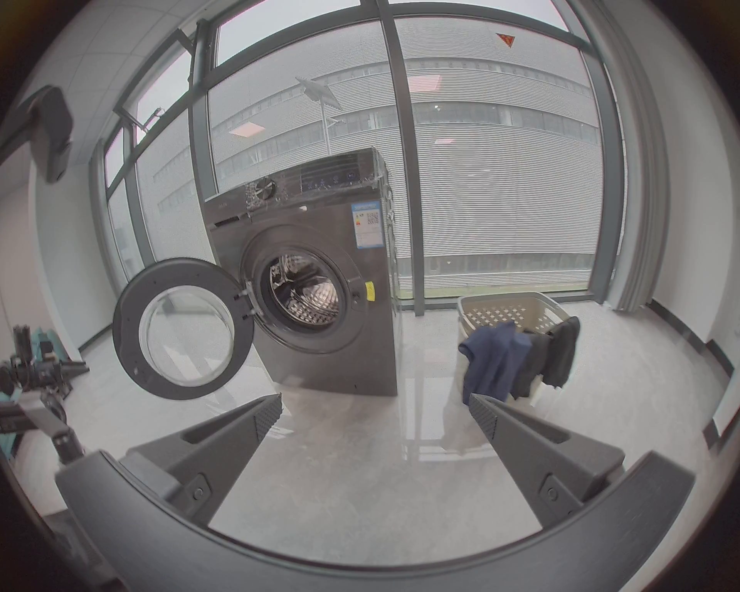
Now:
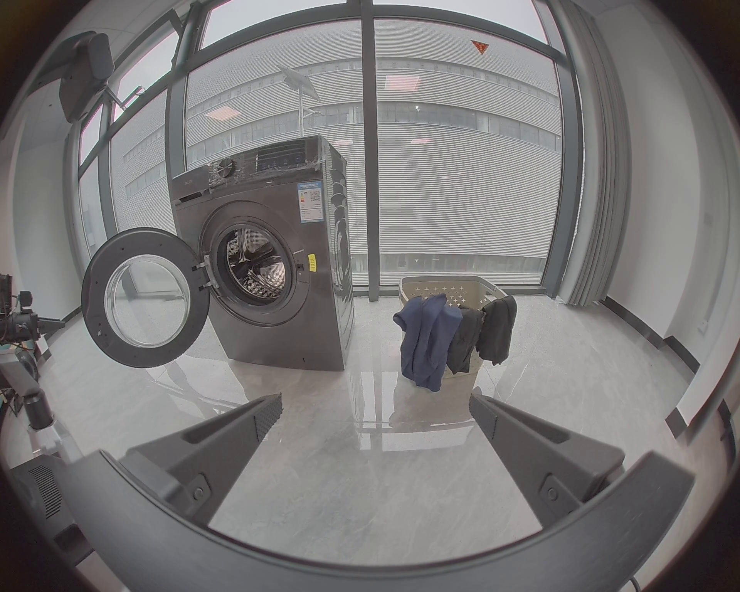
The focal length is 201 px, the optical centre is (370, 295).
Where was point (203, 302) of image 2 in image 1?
[247, 331]
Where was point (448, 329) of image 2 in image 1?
[517, 358]
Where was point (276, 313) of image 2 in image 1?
[328, 341]
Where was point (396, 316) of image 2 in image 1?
[462, 345]
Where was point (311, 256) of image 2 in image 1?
[369, 283]
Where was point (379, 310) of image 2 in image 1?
[426, 326]
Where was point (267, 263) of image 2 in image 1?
[311, 283]
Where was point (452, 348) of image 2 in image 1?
[518, 376]
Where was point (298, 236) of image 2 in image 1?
[353, 262]
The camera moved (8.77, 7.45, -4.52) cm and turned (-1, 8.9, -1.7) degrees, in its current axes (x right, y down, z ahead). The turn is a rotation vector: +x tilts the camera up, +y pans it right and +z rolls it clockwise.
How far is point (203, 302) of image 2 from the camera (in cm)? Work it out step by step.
In image 1: (247, 331)
Lens distortion: too large to triangulate
Depth ≈ 60.1 cm
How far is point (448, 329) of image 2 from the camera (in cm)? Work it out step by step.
In image 1: (517, 358)
Lens distortion: too large to triangulate
Depth ≈ 56.8 cm
